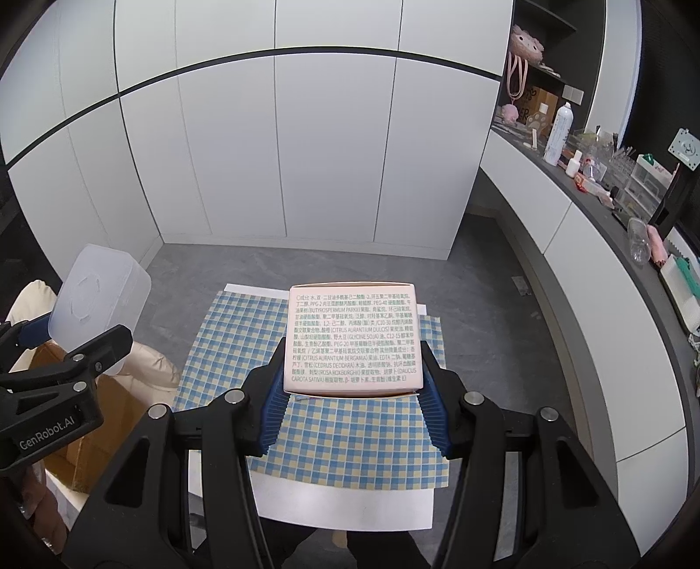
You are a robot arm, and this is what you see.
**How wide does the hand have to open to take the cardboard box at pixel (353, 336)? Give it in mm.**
48 mm

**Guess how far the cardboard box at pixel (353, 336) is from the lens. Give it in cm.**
9.5 cm

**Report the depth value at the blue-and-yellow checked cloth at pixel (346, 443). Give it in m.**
0.445 m

